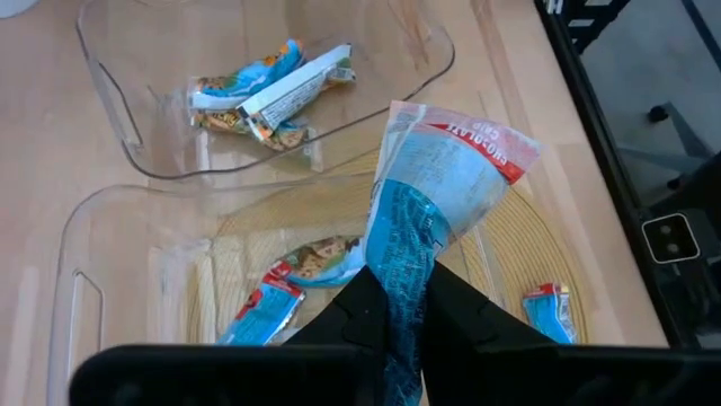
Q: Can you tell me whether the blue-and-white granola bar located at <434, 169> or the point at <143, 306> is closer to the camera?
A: The blue-and-white granola bar located at <434, 169>
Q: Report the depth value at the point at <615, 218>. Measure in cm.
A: 39.2 centimetres
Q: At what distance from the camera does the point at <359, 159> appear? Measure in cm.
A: 36.9 centimetres
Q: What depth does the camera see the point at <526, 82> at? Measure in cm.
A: 43.7 centimetres
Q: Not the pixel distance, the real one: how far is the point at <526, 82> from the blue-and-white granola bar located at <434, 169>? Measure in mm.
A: 411 millimetres
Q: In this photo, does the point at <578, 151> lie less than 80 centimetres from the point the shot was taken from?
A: Yes
